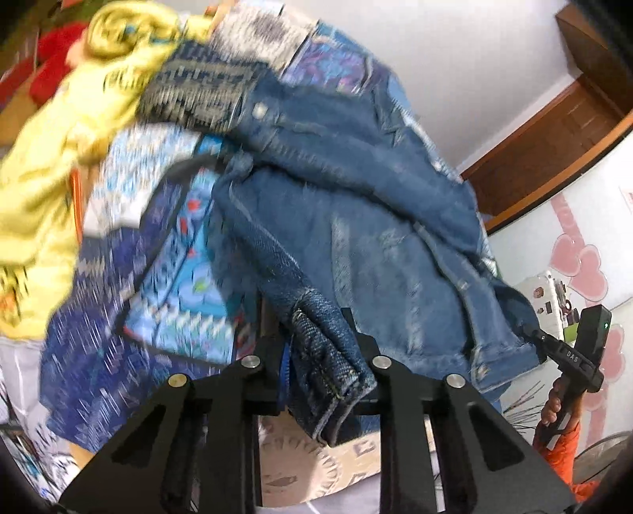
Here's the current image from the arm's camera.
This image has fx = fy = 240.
Q1. What's nearer the camera in this picture, the denim jacket near <355, 205> or pixel <119, 232>?
A1. pixel <119, 232>

Q2. How far into the scene is pixel <277, 133>, counting from the camera? Give it in millimetres. Roughly is fine.
A2. around 258 mm

Q3. what is distance of pixel <243, 127> to the camera
Give it in millimetres. Roughly is fine.
A3. around 239 mm

Q4. depth check: pixel <353, 268> beyond pixel <507, 172>? Return a boolean.
A4. false

Q5. Give me the range from the camera to pixel <479, 112>. Give it in millimetres. Roughly is fine.
A5. around 1473 mm

